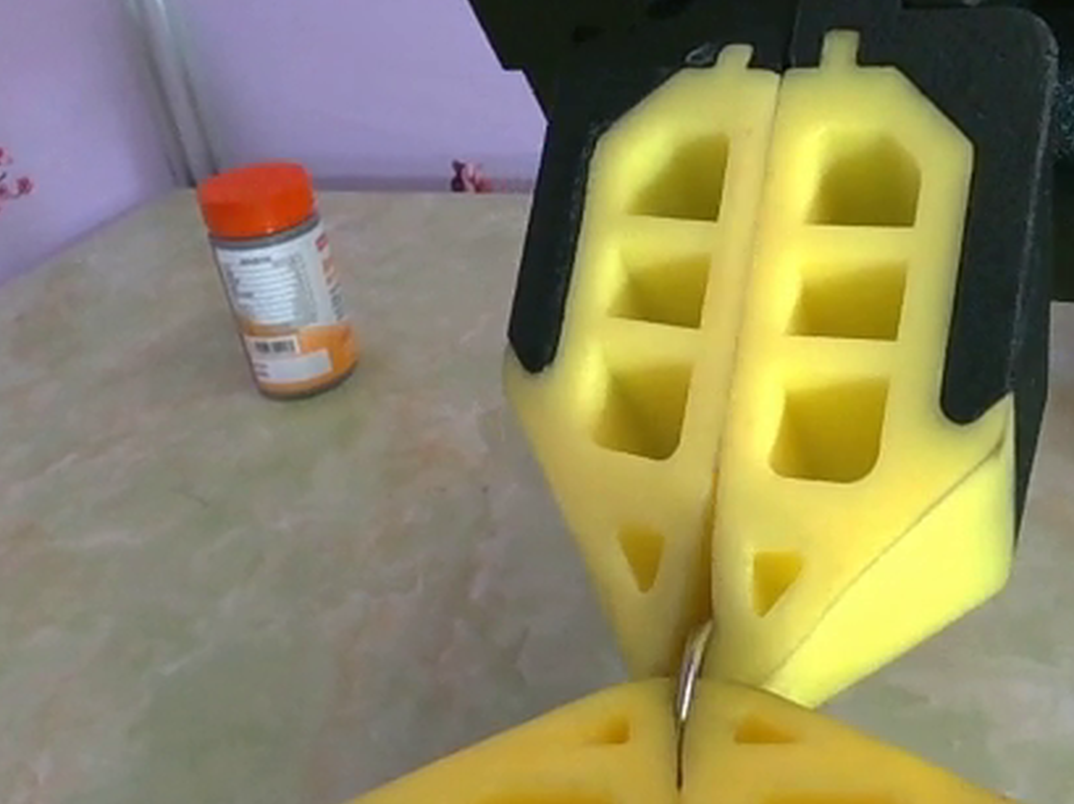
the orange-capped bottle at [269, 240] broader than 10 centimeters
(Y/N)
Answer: N
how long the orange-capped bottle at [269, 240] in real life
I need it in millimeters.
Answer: 115 millimeters
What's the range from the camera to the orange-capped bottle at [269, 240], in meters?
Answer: 0.481 meters
